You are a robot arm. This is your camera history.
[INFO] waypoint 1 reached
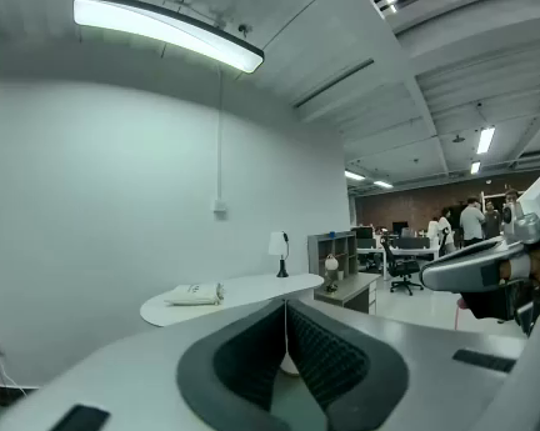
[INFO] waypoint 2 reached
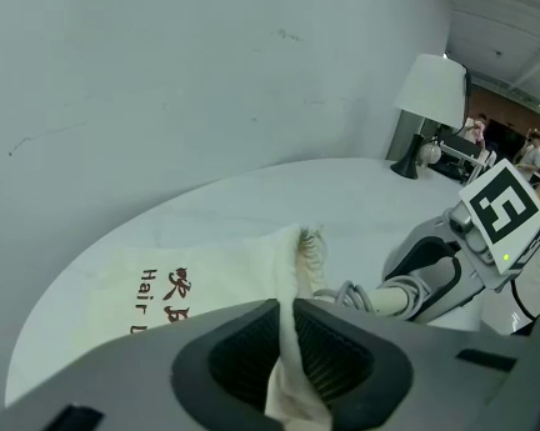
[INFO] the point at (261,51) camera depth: 0.30 m
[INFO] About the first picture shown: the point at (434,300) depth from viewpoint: 2.22 m
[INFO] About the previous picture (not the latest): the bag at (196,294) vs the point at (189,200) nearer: the bag at (196,294)
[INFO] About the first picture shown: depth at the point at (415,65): 0.99 m
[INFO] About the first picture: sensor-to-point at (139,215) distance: 1.11 m
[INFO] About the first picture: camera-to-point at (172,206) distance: 1.24 m
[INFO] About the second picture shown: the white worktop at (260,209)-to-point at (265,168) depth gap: 0.13 m
